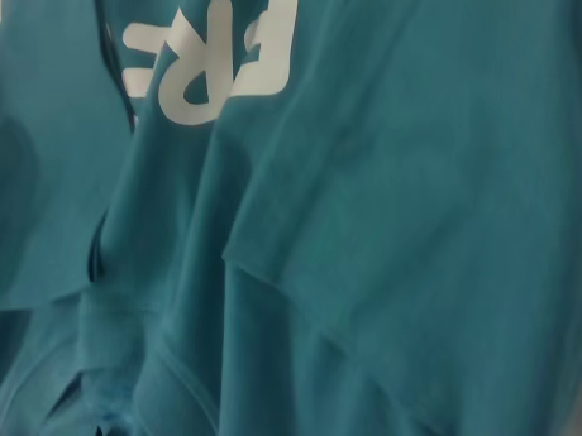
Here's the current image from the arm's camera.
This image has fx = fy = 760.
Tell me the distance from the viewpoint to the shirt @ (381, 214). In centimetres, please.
24.4 cm.
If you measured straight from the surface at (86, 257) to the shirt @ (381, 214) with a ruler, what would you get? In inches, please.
Straight line: 5.6 in.
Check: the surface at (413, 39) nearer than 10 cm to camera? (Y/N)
N
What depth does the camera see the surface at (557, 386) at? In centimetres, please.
19.9 cm from the camera.
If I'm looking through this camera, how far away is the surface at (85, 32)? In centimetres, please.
The surface at (85, 32) sits about 35.9 cm away.
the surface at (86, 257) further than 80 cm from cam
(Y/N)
N
